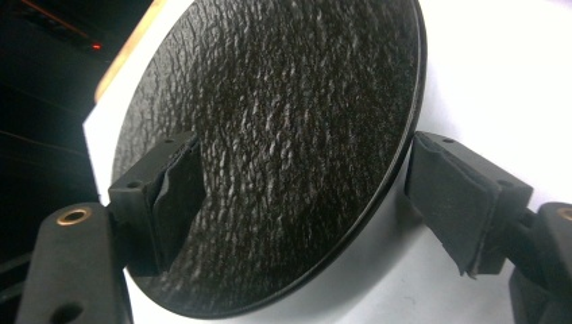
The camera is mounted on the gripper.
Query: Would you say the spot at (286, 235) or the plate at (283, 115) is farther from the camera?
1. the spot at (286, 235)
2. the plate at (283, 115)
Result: 2. the plate at (283, 115)
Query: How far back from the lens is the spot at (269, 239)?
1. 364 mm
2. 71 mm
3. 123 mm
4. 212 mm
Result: 3. 123 mm
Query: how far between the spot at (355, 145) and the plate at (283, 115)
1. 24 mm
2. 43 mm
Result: 2. 43 mm
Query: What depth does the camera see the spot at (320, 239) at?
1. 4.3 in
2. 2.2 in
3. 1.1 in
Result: 1. 4.3 in
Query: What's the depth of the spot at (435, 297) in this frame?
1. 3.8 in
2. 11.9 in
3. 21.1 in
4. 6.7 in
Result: 1. 3.8 in
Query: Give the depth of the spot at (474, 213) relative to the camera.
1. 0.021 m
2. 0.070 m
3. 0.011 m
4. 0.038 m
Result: 2. 0.070 m
